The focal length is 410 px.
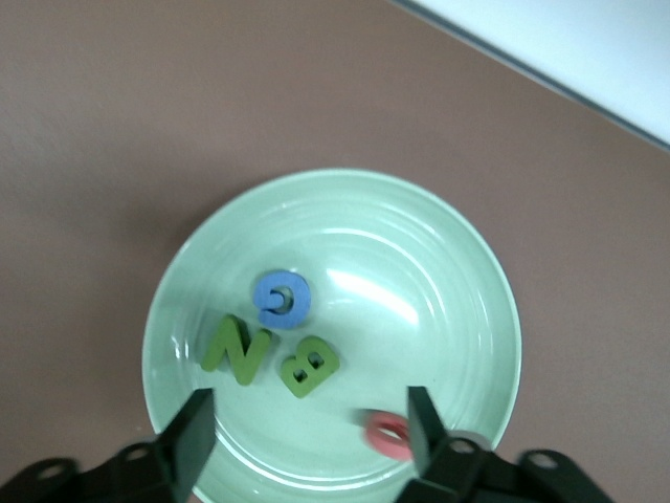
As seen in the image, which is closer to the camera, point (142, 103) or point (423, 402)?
point (423, 402)

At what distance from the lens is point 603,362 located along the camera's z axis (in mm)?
251

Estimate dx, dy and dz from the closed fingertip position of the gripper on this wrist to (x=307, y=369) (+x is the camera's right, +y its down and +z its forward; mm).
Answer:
(-5, 2, 53)

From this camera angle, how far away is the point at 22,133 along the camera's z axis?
0.208 m

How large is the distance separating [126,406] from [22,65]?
18.6cm

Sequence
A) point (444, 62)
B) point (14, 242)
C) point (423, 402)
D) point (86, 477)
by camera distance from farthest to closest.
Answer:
point (444, 62)
point (14, 242)
point (423, 402)
point (86, 477)

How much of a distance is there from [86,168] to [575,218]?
0.924 ft

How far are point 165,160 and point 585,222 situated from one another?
24.9cm

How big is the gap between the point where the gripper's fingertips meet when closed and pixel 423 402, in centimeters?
5.0

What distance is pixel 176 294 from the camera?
201mm

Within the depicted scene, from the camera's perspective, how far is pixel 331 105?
0.745 ft

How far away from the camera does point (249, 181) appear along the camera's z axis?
0.223 meters

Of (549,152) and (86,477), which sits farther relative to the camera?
(549,152)

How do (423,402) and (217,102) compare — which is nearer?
(423,402)

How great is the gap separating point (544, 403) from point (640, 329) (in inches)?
3.08

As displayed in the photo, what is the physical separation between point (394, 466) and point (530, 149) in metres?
0.201

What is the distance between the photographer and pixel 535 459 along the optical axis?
101 mm

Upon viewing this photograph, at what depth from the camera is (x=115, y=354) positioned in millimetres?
215

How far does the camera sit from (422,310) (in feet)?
0.745

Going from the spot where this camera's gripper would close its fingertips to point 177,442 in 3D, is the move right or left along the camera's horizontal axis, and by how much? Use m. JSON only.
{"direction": "left", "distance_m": 0.036}

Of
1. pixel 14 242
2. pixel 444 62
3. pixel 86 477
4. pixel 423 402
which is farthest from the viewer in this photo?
pixel 444 62

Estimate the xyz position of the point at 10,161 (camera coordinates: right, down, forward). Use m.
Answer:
(-0.169, -0.047, 0.207)

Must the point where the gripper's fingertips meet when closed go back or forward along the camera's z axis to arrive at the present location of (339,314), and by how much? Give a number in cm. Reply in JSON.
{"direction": "forward", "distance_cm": 5.9}

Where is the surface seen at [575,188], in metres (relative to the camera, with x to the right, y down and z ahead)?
(0.146, -0.040, 0.247)

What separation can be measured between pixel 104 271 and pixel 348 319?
0.435 feet

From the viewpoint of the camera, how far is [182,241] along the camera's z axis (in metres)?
0.219

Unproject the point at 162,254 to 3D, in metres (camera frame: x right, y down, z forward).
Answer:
(-0.094, 0.001, 0.217)
